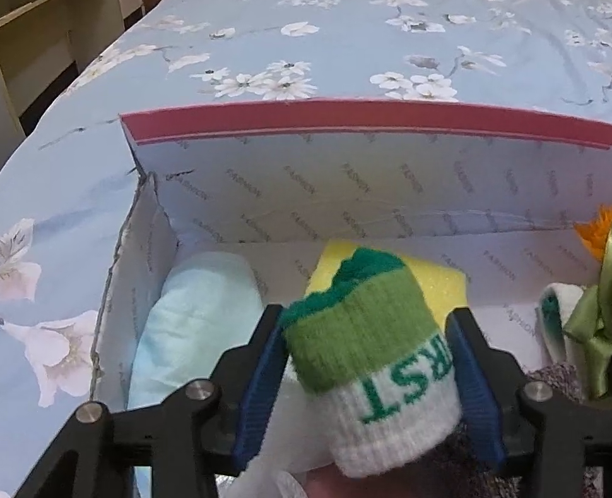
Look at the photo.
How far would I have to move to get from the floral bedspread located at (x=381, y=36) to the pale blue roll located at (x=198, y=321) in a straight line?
around 17.9 inches
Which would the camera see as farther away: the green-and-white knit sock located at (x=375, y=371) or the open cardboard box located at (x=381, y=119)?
the open cardboard box
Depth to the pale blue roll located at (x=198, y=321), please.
around 6.2 inches
